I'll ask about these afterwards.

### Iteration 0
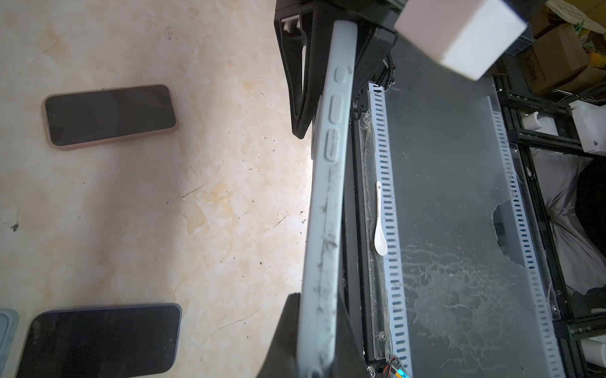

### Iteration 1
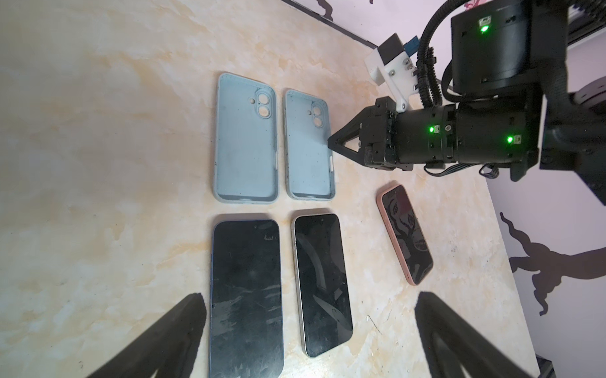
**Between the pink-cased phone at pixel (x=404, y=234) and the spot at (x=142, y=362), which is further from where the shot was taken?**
The pink-cased phone at pixel (x=404, y=234)

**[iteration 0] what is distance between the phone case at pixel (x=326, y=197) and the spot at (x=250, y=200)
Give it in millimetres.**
Around 300 mm

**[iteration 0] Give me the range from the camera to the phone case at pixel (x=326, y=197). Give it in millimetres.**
Around 72 mm

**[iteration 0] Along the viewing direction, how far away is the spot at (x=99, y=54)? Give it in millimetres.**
Around 341 mm

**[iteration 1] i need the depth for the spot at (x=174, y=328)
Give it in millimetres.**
Around 71 mm

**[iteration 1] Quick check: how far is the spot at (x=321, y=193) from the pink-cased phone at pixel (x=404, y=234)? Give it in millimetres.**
Around 167 mm

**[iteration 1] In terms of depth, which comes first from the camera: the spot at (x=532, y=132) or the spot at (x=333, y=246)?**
The spot at (x=532, y=132)

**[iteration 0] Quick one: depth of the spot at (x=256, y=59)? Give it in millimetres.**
Around 412 mm

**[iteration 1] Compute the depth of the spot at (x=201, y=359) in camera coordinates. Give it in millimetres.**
Around 207 mm

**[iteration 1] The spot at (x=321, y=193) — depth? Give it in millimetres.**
Around 312 mm

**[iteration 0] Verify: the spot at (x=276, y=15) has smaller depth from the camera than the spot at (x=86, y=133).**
Yes

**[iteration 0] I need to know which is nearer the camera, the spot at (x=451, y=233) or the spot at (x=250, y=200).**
The spot at (x=250, y=200)

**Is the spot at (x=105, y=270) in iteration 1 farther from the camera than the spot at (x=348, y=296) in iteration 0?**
No

